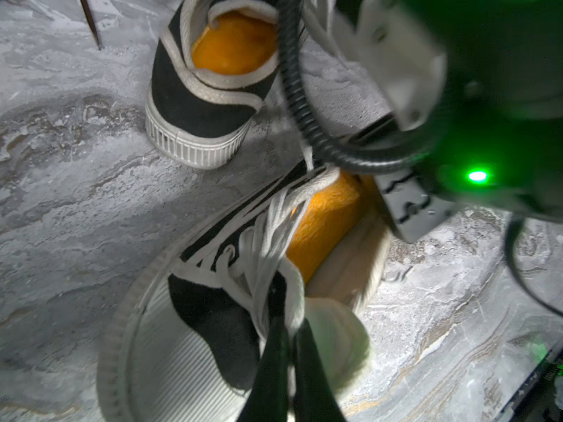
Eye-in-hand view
Query: How far are the spot at pixel 69,399 and the spot at pixel 202,27 from each other? [inches] Return JSON.
Result: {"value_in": 10.1}
Query: How far are the spot at pixel 170,60 and the spot at pixel 114,171 from each other? [inches] Return JSON.
Result: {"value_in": 3.7}
Query: How far are the spot at pixel 179,223 and the spot at pixel 410,218 from each other? [inches] Return JSON.
Result: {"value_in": 6.6}
Query: Distance of the spot at pixel 202,27 from the lens? [inches] Return JSON.
Result: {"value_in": 7.3}
Query: Camera-to-spot at pixel 69,399 range? [inches] Return JSON.
Result: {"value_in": 6.2}
Query: I want the one farther from the camera, the spot at pixel 413,390 or the spot at pixel 410,218. Return JSON.
Result: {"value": "spot at pixel 413,390"}
Query: What's the range from the camera to the spot at pixel 114,171? [inches] Return JSON.
Result: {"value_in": 7.3}
